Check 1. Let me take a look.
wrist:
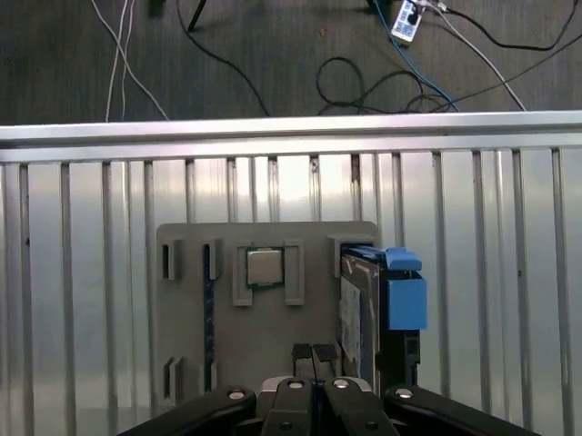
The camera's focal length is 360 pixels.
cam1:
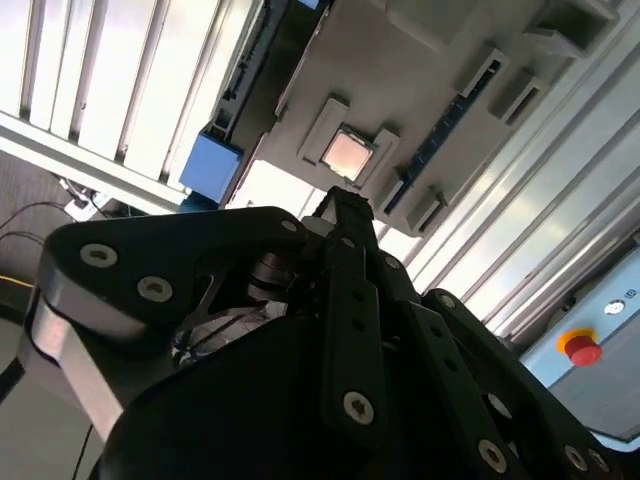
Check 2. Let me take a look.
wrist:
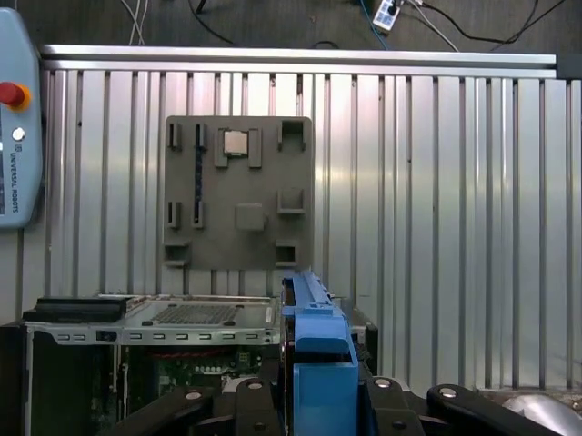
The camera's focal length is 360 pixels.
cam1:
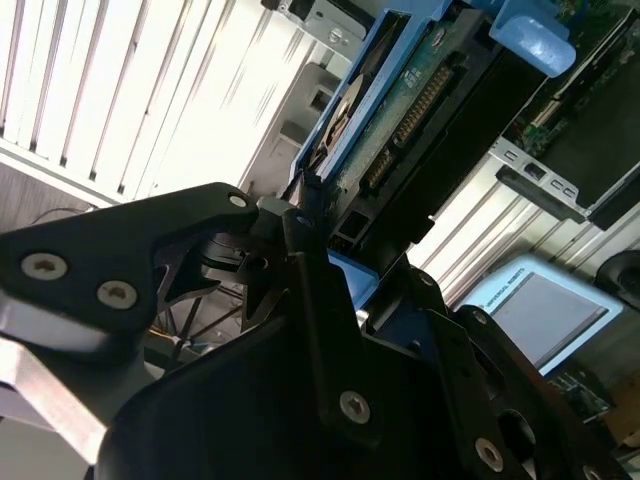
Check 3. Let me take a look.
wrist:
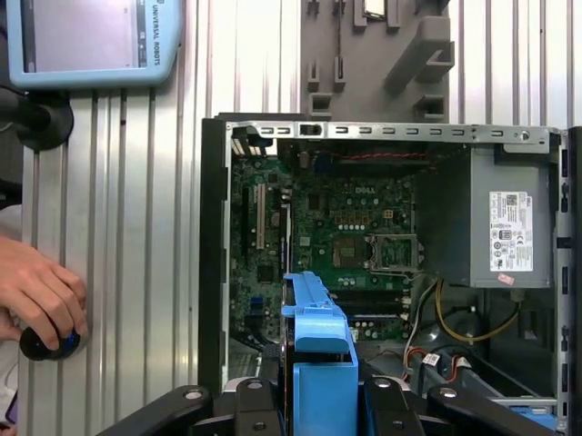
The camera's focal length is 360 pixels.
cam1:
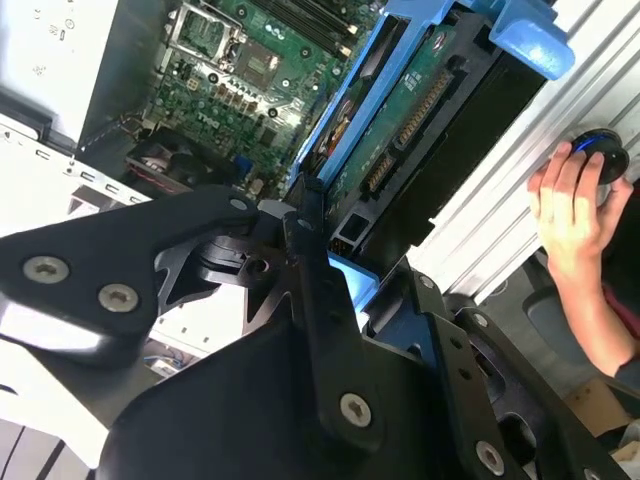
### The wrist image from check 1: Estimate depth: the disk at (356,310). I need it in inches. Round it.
Relative to the camera, the disk at (356,310) sits at a depth of 10 in.

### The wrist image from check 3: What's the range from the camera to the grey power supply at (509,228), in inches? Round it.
Seen from the camera, the grey power supply at (509,228) lies at a depth of 14 in.

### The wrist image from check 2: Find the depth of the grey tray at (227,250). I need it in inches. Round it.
Looking through the camera, the grey tray at (227,250) is about 20 in away.

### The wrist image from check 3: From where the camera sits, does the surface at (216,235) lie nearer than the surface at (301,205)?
Yep

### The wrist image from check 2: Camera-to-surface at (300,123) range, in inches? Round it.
The surface at (300,123) sits 19 in from the camera.

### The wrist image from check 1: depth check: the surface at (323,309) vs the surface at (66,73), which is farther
Between the surface at (66,73) and the surface at (323,309), the one that lies farther from the camera is the surface at (66,73).

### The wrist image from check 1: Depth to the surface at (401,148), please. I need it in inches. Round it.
Looking through the camera, the surface at (401,148) is about 14 in away.

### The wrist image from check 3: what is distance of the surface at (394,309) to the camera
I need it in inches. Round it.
In camera coordinates, the surface at (394,309) has a depth of 19 in.

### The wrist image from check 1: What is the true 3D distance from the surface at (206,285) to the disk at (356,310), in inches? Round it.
Measured point to point, the surface at (206,285) and the disk at (356,310) are 5 in apart.

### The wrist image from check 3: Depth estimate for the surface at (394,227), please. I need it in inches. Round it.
From where the picture was taken, the surface at (394,227) is about 19 in away.

